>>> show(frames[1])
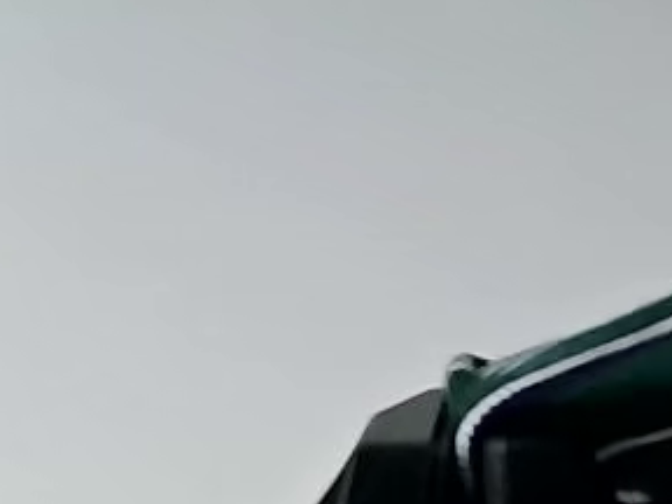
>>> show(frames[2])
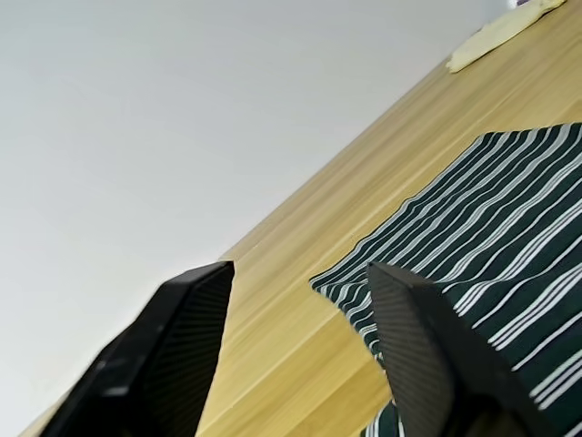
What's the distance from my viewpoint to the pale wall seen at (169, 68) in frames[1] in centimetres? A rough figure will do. 43 cm
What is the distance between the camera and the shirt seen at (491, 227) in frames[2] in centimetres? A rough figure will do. 24 cm
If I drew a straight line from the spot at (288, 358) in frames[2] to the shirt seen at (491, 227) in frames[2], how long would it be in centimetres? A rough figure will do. 22 cm
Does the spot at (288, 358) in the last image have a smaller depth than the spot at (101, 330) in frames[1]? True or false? true
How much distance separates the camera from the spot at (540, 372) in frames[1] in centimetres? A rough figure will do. 8 cm
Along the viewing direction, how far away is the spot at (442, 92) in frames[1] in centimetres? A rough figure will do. 42 cm
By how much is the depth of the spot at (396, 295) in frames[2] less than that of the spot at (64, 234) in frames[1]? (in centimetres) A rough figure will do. 38 cm
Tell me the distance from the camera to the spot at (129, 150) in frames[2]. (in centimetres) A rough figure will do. 57 cm
